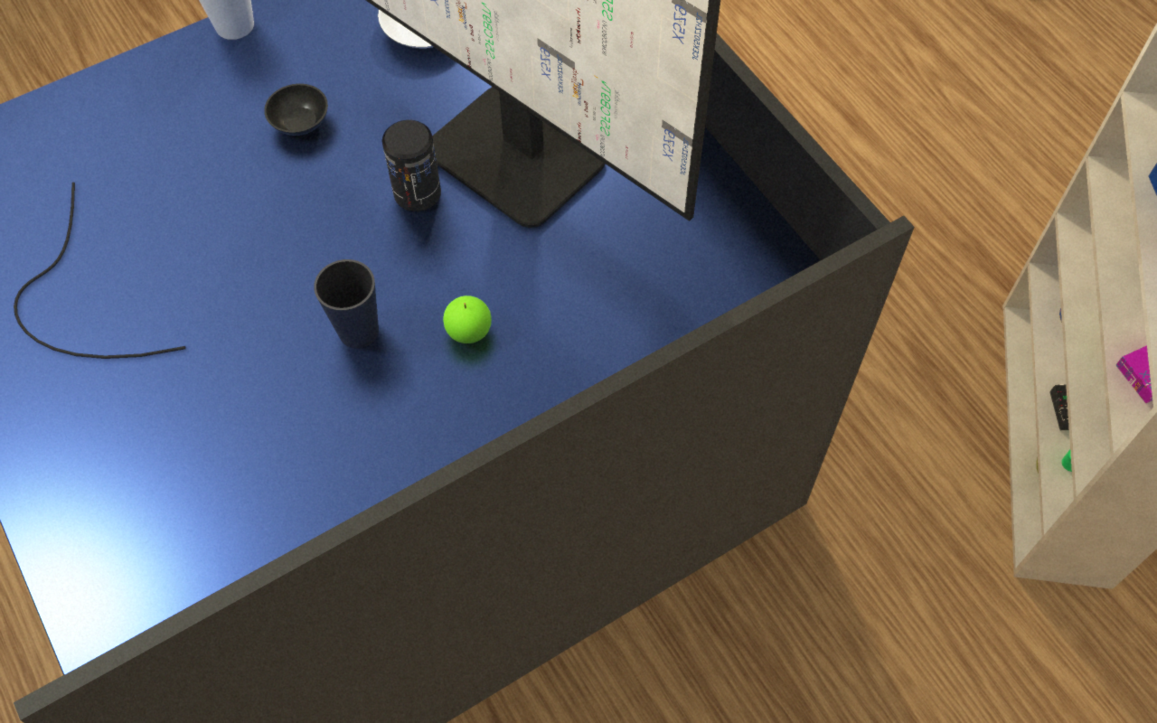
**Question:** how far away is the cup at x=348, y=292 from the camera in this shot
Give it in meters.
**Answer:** The cup at x=348, y=292 sits about 1.59m away.

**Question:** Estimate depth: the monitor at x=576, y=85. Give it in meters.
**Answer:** Around 1.52m.

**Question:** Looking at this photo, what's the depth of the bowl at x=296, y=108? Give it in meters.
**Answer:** It's roughly 1.81m from the lens.

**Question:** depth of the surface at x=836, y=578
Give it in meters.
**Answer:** 2.12m from the camera.

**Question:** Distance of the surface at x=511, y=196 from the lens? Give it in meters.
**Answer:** Close to 1.72m.

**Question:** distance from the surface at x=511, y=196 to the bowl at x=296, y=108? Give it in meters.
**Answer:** Close to 0.36m.

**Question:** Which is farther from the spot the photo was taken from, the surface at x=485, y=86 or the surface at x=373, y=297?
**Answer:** The surface at x=485, y=86 is farther.

